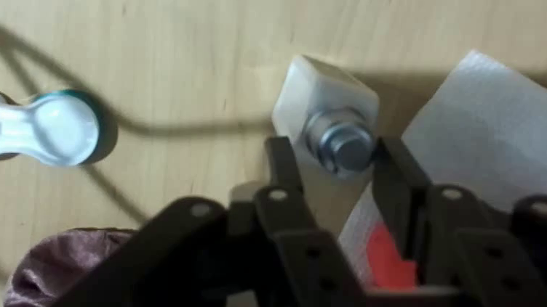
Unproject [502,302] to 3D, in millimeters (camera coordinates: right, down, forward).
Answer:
(36, 24, 89)

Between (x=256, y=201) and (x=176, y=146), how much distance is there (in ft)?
0.36

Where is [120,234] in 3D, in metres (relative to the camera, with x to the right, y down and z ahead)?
(-0.066, 0.035, 0.230)

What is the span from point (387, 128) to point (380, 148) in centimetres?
7.3

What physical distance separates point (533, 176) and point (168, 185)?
16.0 centimetres

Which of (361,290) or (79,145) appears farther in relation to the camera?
(79,145)

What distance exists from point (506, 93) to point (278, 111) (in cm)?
9.3

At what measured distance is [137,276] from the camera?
9.7 centimetres

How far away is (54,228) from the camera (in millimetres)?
235

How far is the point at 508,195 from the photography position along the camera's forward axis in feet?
0.81

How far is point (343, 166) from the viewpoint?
16.4cm

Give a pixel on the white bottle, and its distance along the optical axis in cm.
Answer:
(321, 104), 17.4 cm

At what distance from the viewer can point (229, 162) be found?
0.23 m

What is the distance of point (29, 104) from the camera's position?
0.21m

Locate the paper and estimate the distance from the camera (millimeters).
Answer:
(507, 129), 232 millimeters

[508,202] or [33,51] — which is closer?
[33,51]

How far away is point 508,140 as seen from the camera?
235mm

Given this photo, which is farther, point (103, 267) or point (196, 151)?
point (196, 151)

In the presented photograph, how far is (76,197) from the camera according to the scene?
23.1 centimetres
